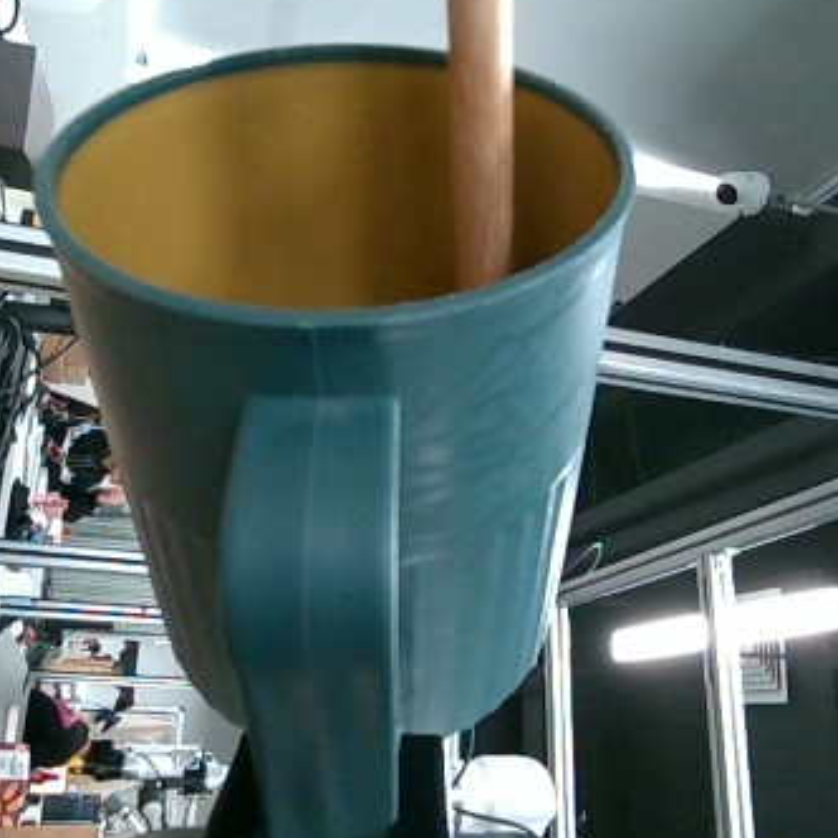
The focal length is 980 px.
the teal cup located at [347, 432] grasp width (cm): 6.0
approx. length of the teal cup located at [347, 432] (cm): 10.7
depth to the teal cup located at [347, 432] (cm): 10.1
